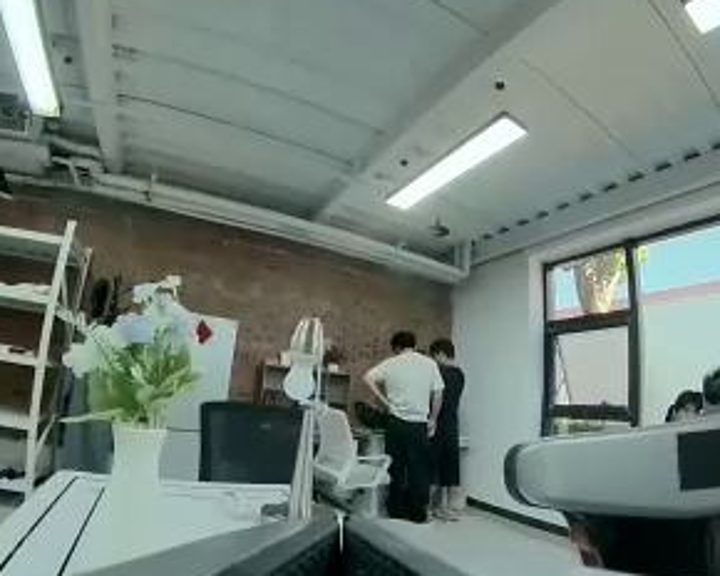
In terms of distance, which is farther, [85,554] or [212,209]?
[212,209]

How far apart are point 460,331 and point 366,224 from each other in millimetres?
1614

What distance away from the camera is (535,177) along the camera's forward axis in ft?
9.314

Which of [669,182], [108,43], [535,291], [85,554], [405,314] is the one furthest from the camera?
[405,314]

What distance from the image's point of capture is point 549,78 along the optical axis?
1.895 meters

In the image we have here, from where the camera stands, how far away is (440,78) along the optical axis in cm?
201.0

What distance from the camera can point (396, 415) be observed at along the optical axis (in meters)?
2.824

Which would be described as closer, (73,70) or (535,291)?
(73,70)

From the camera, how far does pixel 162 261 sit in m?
2.996

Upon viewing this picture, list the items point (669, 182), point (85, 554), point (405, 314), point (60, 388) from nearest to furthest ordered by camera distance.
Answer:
point (85, 554) → point (60, 388) → point (669, 182) → point (405, 314)

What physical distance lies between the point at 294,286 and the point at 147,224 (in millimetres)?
1451

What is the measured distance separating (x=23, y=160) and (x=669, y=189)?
4954 millimetres

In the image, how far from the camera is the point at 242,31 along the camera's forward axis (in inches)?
70.38

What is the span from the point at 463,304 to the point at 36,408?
13.455 feet

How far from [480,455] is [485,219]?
7.821 feet

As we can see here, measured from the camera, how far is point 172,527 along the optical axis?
512 millimetres

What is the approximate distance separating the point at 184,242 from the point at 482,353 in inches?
124.29

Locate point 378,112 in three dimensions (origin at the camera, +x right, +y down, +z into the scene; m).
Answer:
(0.130, -1.150, 2.376)

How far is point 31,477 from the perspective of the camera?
167.8 cm

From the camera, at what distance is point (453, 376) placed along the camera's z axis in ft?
10.695

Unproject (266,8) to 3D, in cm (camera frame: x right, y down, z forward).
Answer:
(-44.3, -142.4, 165.5)

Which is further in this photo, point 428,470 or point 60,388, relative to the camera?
point 428,470

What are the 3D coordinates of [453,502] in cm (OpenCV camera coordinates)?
(90.5, 200.0, 314.2)
